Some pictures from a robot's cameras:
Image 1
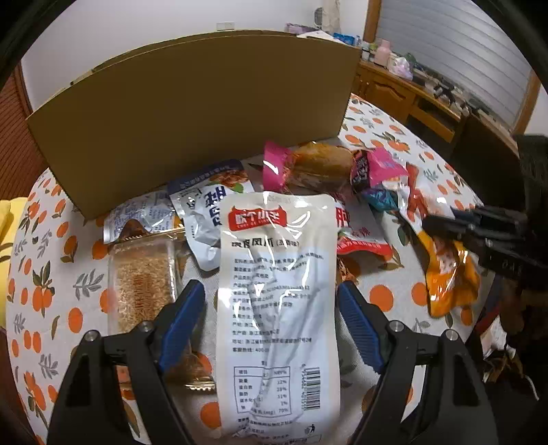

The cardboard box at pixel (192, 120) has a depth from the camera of 5.5 inches.
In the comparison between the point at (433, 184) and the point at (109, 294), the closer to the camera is the point at (109, 294).
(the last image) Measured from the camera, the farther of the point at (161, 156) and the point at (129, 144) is the point at (161, 156).
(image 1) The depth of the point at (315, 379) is 3.3 inches.
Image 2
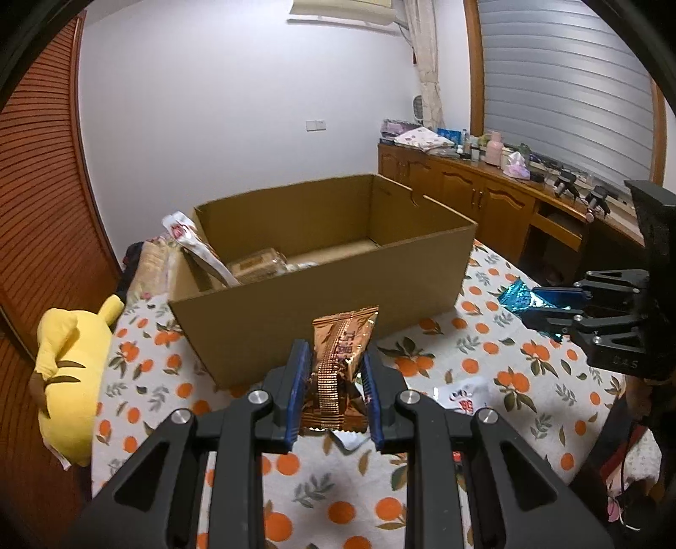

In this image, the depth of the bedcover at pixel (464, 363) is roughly 9.8 inches.
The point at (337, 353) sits 4.5 inches from the camera.
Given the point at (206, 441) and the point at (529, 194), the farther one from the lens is the point at (529, 194).
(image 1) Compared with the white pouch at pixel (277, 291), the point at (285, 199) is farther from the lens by 1.4 inches.
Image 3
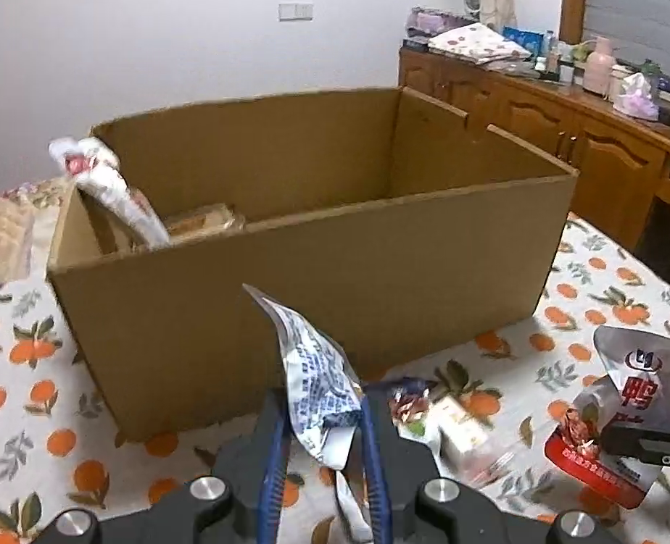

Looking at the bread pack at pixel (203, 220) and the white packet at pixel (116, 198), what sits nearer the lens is the white packet.
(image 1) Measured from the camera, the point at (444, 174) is 9.2 inches away.
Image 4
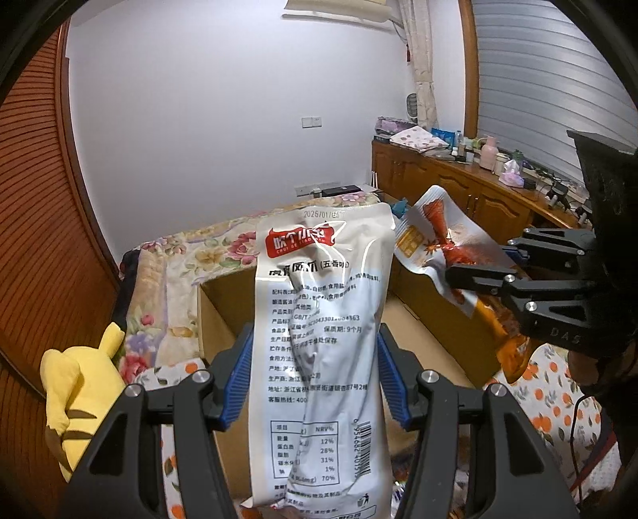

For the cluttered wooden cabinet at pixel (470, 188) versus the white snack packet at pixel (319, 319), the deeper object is the cluttered wooden cabinet.
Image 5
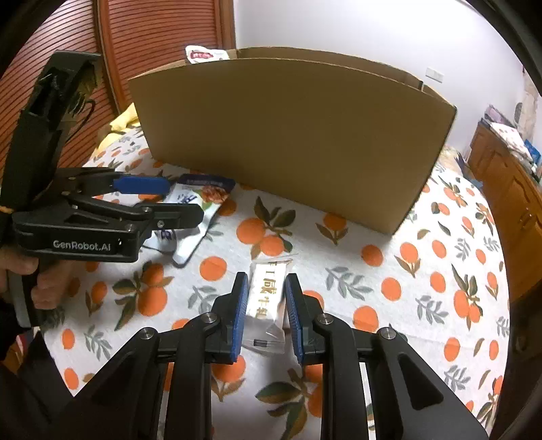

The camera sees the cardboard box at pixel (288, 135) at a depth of 5.5 inches.
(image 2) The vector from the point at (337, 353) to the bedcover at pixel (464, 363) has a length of 8.0 inches.
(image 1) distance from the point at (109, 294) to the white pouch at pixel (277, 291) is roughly 4.3 inches
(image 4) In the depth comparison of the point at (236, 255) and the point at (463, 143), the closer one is the point at (236, 255).
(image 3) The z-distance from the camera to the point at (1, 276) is 26.5 inches.
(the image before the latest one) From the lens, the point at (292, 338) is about 3.9 inches away.
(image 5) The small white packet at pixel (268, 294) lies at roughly 4.2 inches from the camera.
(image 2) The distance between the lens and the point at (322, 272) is 7.7 inches.
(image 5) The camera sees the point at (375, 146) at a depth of 4.4 inches.
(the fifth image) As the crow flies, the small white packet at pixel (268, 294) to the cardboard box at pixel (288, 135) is 4.2 inches.
